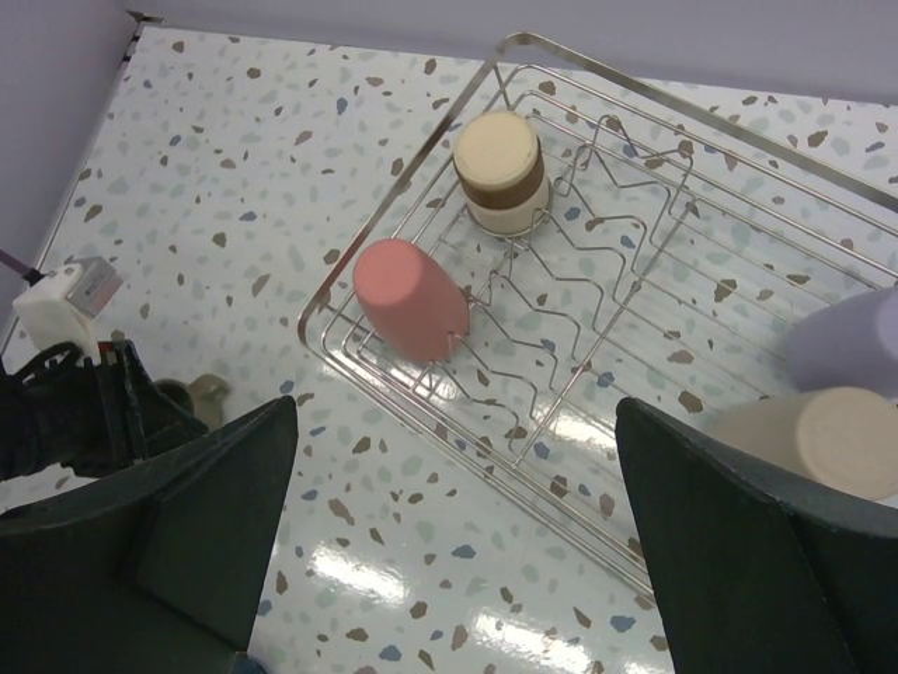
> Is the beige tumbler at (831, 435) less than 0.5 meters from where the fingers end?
Yes
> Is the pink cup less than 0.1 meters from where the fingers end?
No
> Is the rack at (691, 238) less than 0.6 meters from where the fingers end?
Yes
